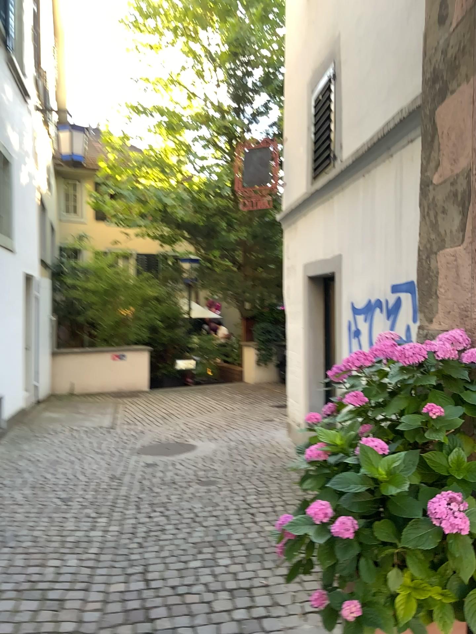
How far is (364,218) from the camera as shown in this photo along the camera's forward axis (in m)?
4.14

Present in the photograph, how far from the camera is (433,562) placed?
1.62 m

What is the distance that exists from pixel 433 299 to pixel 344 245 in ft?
7.96

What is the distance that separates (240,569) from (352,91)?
3.80 metres

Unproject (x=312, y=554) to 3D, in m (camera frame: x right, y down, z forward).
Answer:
(0.26, 0.85, 1.84)

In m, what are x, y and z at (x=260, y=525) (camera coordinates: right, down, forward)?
(0.16, 1.45, 3.58)

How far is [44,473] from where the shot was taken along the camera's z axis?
4.82m

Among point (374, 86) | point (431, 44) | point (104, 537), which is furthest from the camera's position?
point (374, 86)

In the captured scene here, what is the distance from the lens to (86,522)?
367 cm

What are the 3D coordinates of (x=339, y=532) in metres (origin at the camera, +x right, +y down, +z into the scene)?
(0.34, 0.73, 1.73)

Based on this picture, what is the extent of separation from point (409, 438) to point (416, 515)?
0.24 metres

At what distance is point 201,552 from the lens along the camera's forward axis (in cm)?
317

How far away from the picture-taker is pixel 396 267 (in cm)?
349

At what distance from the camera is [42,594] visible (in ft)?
8.88

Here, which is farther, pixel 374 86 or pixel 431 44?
pixel 374 86

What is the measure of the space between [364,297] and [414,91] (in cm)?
156

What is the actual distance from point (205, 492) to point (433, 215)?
9.80ft

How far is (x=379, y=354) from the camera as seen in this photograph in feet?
6.15

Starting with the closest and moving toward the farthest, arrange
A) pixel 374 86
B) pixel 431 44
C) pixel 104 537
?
pixel 431 44 → pixel 104 537 → pixel 374 86

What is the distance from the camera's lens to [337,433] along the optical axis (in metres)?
1.93

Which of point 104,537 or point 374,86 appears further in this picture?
point 374,86

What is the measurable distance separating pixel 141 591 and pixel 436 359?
2.01m
